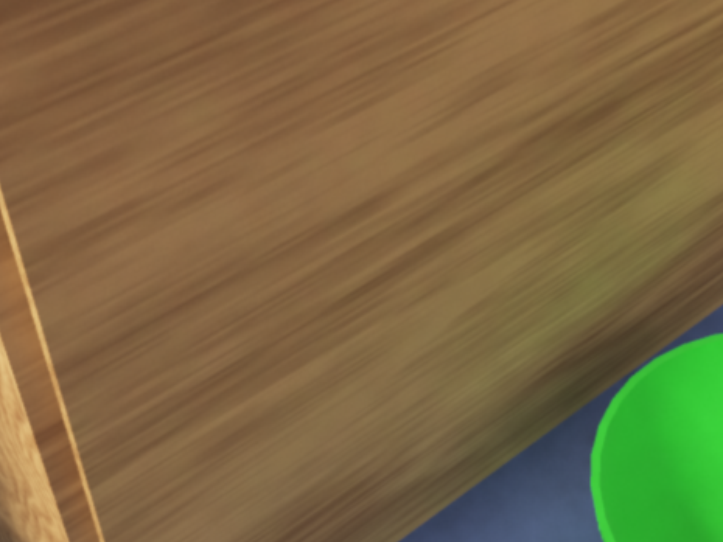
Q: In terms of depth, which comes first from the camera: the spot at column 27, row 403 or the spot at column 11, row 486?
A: It looks like the spot at column 27, row 403 is nearer.
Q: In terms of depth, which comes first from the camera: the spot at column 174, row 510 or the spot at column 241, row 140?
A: It looks like the spot at column 241, row 140 is nearer.
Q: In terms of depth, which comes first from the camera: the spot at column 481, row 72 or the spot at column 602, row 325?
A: It looks like the spot at column 481, row 72 is nearer.
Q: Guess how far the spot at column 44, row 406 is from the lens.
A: Close to 29.6 cm.
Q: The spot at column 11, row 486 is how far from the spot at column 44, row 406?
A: Looks like 8.4 cm.
